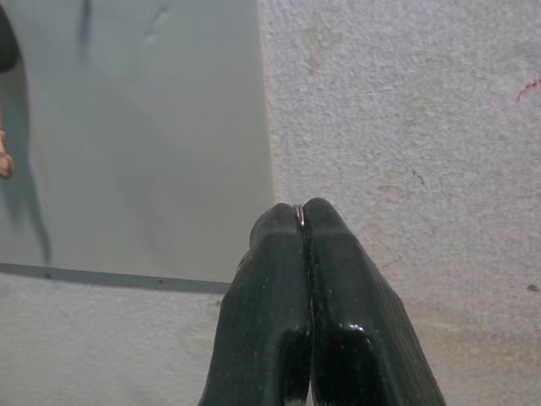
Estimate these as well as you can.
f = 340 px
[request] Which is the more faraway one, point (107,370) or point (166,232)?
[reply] point (107,370)
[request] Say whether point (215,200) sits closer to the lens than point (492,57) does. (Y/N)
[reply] N.
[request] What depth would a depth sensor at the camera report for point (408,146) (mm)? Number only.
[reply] 122
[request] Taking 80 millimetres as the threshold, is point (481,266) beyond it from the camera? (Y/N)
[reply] Y.
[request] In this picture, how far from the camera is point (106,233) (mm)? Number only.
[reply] 171
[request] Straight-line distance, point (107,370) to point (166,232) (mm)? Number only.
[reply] 125
